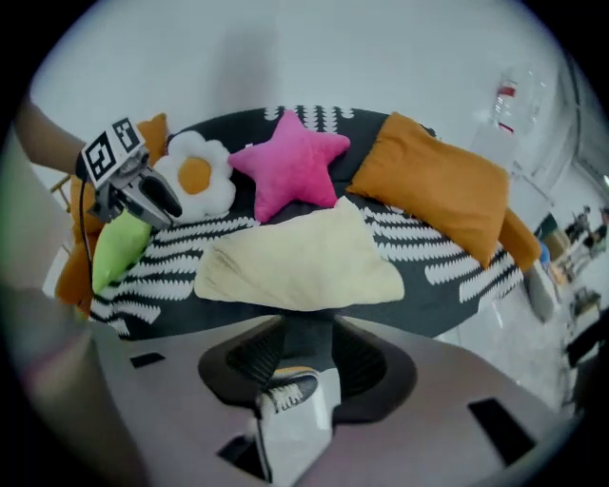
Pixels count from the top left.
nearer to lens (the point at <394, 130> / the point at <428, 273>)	The point at <428, 273>.
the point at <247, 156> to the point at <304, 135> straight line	0.179 metres.
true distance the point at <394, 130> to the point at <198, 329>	0.776 metres.
